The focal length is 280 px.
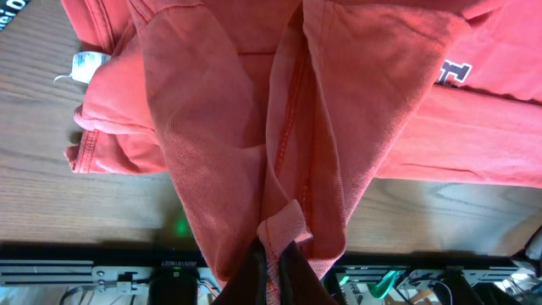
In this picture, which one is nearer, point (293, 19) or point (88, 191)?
point (293, 19)

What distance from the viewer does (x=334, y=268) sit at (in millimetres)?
454

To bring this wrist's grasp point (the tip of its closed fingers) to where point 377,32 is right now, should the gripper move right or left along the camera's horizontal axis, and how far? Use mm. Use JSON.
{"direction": "right", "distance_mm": 88}

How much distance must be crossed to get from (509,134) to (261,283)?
426 mm

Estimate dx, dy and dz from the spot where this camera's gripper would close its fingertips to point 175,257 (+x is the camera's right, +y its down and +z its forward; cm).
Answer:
(-13.1, 10.8, 27.8)

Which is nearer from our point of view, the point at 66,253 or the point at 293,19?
the point at 293,19

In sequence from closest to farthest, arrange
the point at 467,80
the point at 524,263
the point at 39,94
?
the point at 39,94 → the point at 467,80 → the point at 524,263

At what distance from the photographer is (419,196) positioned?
403 mm

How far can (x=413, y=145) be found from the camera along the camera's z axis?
0.335 meters

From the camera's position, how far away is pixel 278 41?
224 millimetres

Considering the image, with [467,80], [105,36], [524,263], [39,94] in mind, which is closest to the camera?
[105,36]

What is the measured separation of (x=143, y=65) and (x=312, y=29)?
13.1 centimetres

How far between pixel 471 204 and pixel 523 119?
0.525 ft

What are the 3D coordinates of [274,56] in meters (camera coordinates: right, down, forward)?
(0.002, -0.080, 0.227)

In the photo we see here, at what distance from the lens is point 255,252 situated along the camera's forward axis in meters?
0.078

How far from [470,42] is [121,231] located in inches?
17.37

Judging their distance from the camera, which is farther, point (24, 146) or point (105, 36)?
point (24, 146)

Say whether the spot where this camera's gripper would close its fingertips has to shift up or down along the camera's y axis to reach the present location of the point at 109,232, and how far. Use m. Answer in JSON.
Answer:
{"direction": "down", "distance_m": 0.066}

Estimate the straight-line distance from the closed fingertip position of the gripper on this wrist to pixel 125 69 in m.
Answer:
0.177

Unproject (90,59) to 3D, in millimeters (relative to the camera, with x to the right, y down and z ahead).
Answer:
(-144, -73, 214)

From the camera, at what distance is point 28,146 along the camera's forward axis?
256 mm

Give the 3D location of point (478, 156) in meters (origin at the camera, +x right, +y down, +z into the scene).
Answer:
(0.278, 0.005, 0.369)

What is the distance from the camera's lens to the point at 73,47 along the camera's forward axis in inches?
8.36

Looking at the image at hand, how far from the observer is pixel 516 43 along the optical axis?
27.5cm

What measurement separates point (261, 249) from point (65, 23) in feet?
0.753

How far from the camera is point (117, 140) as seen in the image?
24.5cm

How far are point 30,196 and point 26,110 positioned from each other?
0.359ft
